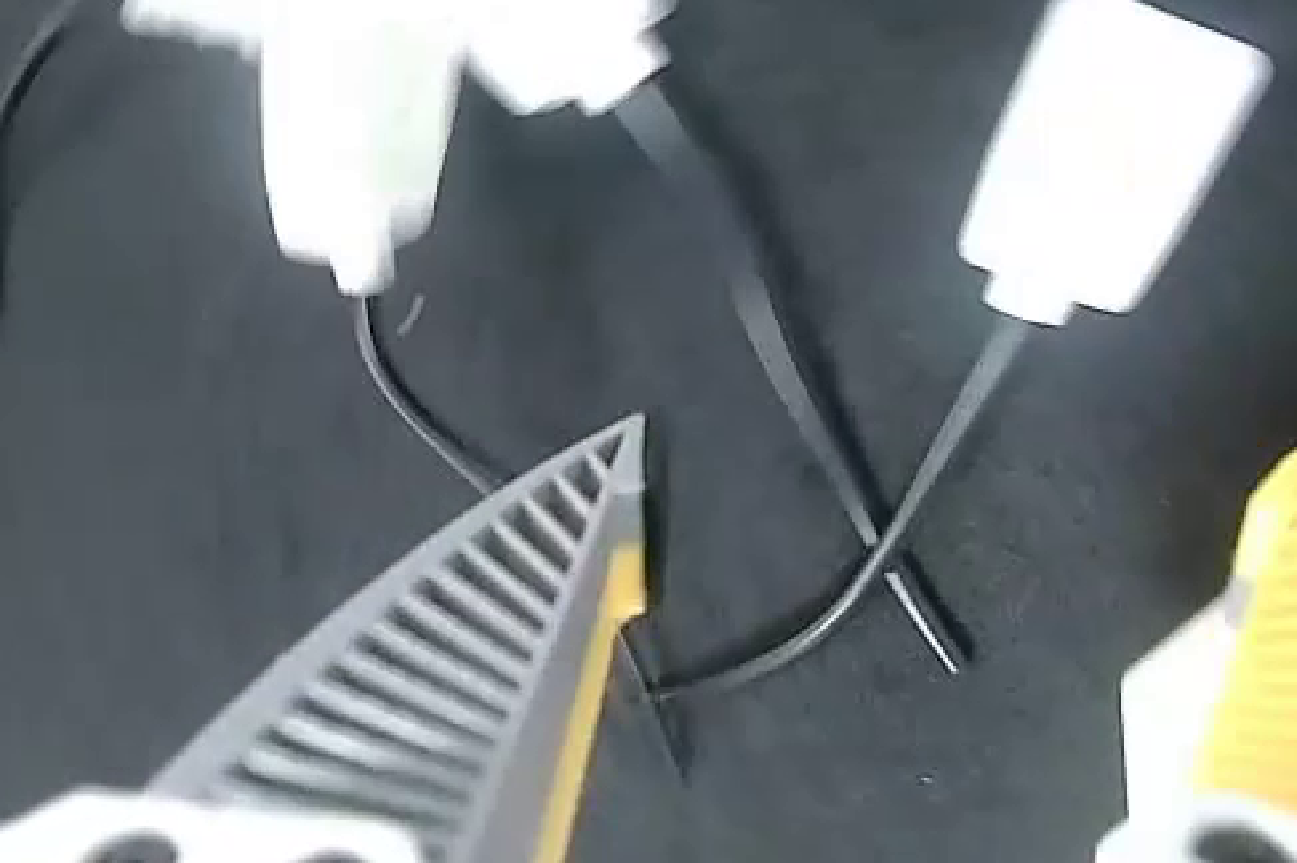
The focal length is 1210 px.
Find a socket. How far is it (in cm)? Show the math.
Location: (1111, 153)
Endpoints: (1039, 320), (1170, 13)
Size in pixels = √((1170 - 1039)² + (320 - 13)²) = 334 px
Real size ≈ 5.9 cm
Depth = focal length · real size / size in pixels = 1210 · 5.9 / 334 = 21.4 cm
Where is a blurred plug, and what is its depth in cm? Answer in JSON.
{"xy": [387, 38], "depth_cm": 23.0}
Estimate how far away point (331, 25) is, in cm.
22.5
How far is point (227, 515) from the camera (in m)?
0.290
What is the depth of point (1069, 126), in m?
0.218
